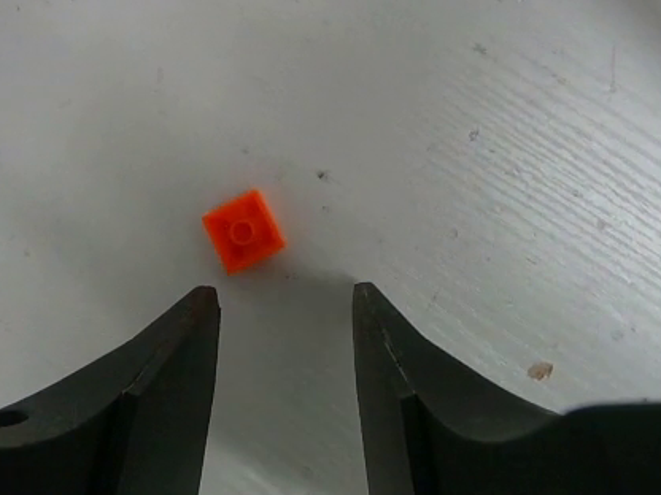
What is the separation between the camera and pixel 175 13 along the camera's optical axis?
0.16m

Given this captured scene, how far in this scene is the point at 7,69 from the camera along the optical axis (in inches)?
6.36

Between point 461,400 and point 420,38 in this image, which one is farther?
point 420,38

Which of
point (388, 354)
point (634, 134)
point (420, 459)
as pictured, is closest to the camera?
point (420, 459)

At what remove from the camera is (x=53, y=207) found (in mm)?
162

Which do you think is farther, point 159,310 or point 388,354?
point 159,310

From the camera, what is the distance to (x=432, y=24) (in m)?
0.15

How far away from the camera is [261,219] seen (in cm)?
15.5

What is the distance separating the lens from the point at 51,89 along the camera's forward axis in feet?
0.53

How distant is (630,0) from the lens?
14.7 centimetres

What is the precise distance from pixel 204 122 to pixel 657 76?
10.9 cm

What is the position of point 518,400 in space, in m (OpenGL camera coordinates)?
(0.024, -0.020, -0.082)

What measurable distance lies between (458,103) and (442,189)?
2.1 cm

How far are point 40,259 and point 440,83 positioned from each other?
0.370 ft

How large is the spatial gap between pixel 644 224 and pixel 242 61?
0.343 ft

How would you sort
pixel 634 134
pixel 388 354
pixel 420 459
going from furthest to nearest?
1. pixel 634 134
2. pixel 388 354
3. pixel 420 459

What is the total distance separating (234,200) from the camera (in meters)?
0.15

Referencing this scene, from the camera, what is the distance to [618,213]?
0.491 feet

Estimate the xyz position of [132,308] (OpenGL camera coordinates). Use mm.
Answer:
(-51, -16, -162)

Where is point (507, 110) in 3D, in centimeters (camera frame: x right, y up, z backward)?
(4.2, 3.3, -15.1)

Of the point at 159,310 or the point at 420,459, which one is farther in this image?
the point at 159,310

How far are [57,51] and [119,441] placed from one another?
124 mm

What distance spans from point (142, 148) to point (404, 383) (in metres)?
0.10
